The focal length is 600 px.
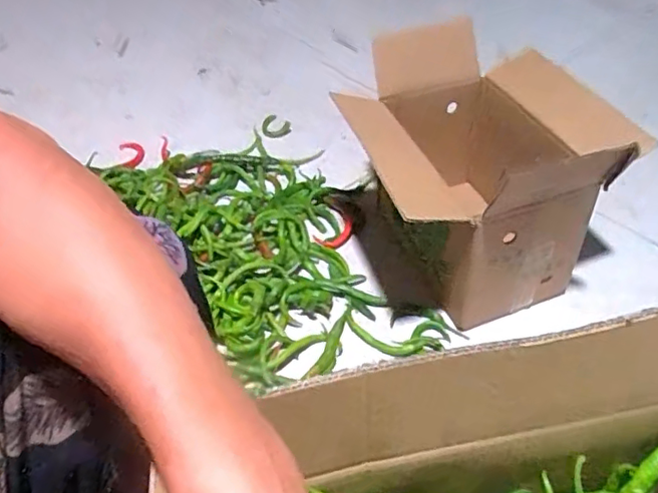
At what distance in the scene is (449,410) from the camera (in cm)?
35.9

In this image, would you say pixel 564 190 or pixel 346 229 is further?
pixel 346 229

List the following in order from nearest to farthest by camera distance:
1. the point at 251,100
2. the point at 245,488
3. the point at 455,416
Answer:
the point at 245,488 → the point at 455,416 → the point at 251,100

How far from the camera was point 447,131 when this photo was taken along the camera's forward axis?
1.010 m

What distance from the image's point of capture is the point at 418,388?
34.2 centimetres

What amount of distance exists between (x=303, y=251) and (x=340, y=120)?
33.1 centimetres

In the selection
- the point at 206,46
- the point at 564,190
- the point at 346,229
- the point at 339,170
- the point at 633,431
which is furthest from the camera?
the point at 206,46

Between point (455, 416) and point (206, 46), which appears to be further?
point (206, 46)

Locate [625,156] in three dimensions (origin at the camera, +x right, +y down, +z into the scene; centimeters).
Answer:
(34.8, -10.6, 69.4)

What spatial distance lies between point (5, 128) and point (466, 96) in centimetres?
76.1

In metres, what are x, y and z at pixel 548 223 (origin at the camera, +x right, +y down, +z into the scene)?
(0.282, -0.029, 0.763)

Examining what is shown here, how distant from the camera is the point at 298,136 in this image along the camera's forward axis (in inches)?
46.94

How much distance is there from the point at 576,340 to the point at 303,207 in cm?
70.2

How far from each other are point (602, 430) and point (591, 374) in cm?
7.1

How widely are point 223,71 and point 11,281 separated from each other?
1211 millimetres

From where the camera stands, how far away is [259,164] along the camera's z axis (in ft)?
3.575

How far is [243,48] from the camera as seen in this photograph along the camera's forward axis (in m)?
1.465

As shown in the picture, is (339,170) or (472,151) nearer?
(472,151)

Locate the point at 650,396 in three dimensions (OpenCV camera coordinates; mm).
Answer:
(216, 101, 400)

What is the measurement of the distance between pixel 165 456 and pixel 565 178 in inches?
23.62

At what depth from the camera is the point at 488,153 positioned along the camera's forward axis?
0.983 m

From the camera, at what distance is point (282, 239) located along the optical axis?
37.86 inches

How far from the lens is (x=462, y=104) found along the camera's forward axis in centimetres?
95.0
